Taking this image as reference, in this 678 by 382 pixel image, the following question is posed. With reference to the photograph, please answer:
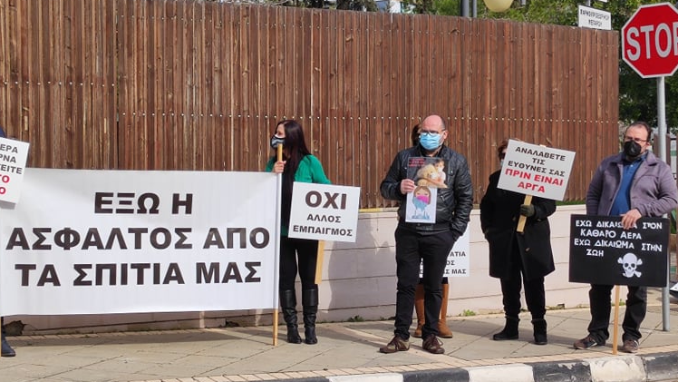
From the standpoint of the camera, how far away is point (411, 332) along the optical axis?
901 centimetres

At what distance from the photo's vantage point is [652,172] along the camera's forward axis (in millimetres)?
8020

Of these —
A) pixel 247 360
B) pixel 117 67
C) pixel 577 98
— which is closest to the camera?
pixel 247 360

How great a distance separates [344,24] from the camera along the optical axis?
32.4ft

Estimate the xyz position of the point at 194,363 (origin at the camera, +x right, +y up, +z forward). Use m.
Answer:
(-1.02, -1.21, 7.43)

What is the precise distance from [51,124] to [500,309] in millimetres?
4585

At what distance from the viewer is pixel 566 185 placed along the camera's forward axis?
8231 millimetres

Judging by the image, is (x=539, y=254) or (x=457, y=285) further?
(x=457, y=285)

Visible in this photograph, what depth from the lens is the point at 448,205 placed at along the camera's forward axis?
26.1ft

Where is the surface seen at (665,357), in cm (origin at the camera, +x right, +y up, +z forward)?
(245, -125, 784)

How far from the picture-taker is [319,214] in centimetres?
810

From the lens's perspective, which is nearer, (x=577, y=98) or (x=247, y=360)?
(x=247, y=360)

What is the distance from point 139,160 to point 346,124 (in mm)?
2008

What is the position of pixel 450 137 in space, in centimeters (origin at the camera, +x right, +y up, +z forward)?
(111, 54, 1050)

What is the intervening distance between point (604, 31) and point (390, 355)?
17.8ft

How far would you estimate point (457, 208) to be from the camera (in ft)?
26.3

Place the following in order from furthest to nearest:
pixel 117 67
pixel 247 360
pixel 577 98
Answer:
pixel 577 98 → pixel 117 67 → pixel 247 360

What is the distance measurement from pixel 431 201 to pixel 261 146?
223cm

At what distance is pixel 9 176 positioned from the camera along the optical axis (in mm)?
7403

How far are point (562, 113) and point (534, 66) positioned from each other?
2.06 feet

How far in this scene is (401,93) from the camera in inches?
403

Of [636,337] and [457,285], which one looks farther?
[457,285]

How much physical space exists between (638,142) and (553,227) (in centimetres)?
258
